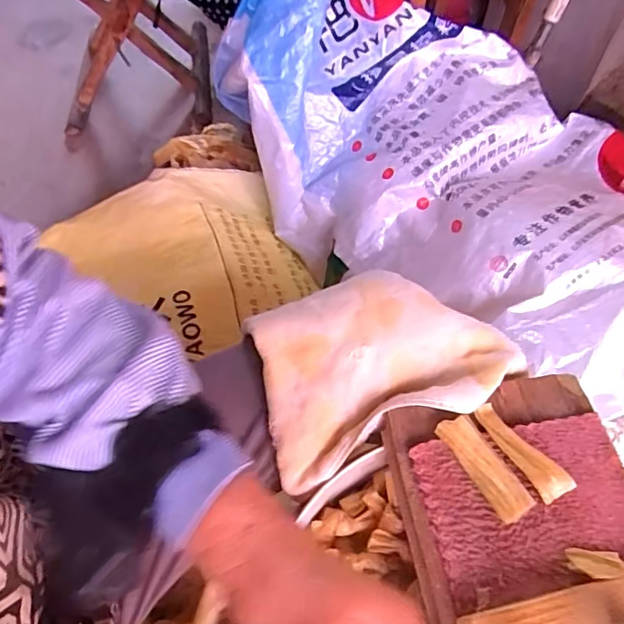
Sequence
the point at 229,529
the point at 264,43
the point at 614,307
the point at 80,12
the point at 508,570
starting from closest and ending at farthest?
the point at 229,529 < the point at 508,570 < the point at 614,307 < the point at 264,43 < the point at 80,12

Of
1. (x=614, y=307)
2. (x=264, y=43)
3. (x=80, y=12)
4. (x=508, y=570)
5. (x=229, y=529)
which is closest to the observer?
(x=229, y=529)

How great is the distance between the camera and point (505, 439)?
371 millimetres

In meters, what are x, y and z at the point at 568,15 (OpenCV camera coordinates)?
(0.437, -0.502, 0.913)

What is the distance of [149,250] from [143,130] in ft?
1.47

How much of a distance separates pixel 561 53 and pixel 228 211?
68.5 centimetres

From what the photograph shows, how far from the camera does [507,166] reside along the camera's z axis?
0.70m

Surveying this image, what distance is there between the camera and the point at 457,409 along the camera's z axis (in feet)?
1.21

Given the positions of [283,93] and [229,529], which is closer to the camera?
[229,529]

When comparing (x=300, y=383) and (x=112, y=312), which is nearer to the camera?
(x=112, y=312)

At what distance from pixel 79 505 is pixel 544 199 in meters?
0.58

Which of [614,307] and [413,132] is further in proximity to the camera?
[413,132]

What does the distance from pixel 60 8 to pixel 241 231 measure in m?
0.88

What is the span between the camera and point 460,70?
68.8 cm

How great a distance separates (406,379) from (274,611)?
8.49 inches

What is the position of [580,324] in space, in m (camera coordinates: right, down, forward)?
(0.275, 0.014, 0.530)

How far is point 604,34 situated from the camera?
35.01 inches

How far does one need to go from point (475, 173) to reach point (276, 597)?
0.61 metres

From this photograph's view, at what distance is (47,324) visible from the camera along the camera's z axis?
0.26 metres

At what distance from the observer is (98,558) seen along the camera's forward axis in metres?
0.22

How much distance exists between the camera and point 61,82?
114.8 cm

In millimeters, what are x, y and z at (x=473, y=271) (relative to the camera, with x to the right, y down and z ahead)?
(188, -45, 604)

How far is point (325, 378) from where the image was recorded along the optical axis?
0.37 metres
